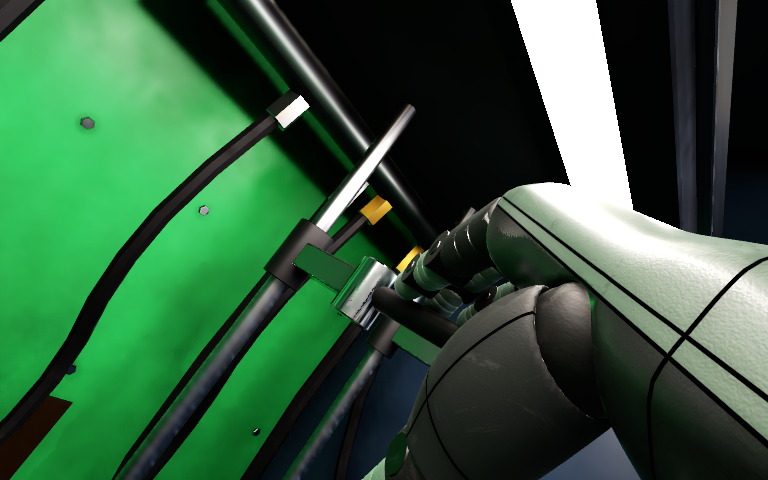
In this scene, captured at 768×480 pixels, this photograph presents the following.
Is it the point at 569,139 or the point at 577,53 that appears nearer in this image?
the point at 577,53

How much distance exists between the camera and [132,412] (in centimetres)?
47.1

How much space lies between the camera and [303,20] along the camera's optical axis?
0.356 metres

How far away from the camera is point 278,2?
0.356 meters

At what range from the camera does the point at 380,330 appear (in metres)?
0.425

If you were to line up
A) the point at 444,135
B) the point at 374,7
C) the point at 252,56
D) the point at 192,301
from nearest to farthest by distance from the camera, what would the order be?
1. the point at 374,7
2. the point at 444,135
3. the point at 252,56
4. the point at 192,301

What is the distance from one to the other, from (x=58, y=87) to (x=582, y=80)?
0.403 meters

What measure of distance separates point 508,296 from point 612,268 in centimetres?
2.4

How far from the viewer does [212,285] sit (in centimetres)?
49.3

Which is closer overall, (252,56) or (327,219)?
(327,219)

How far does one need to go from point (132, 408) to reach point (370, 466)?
0.288 m

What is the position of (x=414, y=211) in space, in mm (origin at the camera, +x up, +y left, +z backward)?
(32, -35, -484)

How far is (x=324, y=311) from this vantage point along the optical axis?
617 mm

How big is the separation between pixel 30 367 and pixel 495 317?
0.477 m

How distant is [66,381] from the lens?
0.419 m

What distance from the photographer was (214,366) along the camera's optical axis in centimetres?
30.7

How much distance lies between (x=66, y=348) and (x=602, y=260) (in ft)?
1.402

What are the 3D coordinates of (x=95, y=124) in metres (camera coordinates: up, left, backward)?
(0.103, 0.258, -0.379)

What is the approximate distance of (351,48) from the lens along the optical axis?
0.348m

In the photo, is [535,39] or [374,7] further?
[374,7]

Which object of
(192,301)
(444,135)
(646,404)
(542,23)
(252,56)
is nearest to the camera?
(646,404)

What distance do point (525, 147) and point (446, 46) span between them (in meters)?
0.097

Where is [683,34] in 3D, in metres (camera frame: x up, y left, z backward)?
(0.096, -0.141, -0.199)
